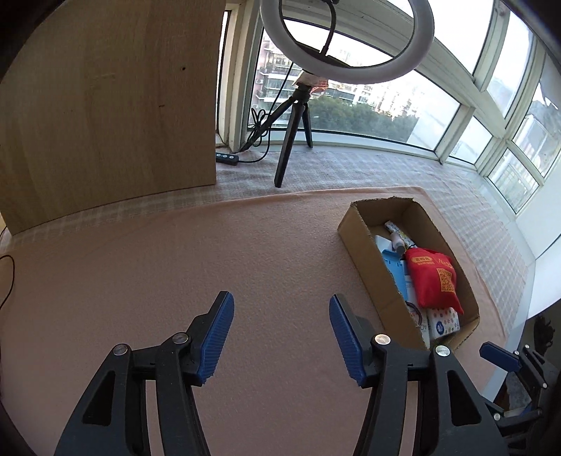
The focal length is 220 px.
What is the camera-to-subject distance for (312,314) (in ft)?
0.80

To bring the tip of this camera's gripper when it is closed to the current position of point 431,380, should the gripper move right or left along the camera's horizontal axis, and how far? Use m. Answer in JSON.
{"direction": "right", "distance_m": 0.049}

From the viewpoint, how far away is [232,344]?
0.20 metres

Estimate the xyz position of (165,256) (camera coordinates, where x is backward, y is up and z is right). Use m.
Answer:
(-0.247, -0.021, -0.149)

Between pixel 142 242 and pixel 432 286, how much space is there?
39.7cm

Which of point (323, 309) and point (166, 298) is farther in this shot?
point (323, 309)

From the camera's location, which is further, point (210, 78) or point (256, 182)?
point (256, 182)

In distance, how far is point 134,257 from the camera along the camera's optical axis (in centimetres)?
23.5

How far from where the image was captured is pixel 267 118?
1.274 ft

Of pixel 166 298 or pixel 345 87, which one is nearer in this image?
pixel 166 298

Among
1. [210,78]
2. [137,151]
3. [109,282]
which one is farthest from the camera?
[137,151]

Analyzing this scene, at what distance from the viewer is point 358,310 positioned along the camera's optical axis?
0.839 feet

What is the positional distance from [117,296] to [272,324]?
191 millimetres

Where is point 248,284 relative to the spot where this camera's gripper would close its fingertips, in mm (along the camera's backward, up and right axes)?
(-120, -19, -39)

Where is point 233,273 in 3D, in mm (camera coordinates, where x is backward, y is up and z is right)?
(-255, -41, -58)

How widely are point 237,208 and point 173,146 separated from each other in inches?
5.99

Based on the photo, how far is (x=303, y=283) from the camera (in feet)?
0.87

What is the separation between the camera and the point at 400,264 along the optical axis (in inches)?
11.84

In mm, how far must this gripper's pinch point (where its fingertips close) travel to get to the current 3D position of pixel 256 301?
118

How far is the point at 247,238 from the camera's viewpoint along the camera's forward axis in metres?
0.29

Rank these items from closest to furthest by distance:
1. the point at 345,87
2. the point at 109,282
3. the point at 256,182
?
the point at 109,282
the point at 256,182
the point at 345,87

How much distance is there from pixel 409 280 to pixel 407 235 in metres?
0.14

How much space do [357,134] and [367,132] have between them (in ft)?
0.14

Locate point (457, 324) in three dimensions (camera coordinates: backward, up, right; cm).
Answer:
(-23.5, -13.3, 27.6)

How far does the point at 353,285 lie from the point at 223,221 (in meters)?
0.20

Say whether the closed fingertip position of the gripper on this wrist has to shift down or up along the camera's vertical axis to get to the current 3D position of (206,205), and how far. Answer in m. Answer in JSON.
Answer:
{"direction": "up", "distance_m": 0.086}

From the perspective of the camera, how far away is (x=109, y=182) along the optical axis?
0.28m
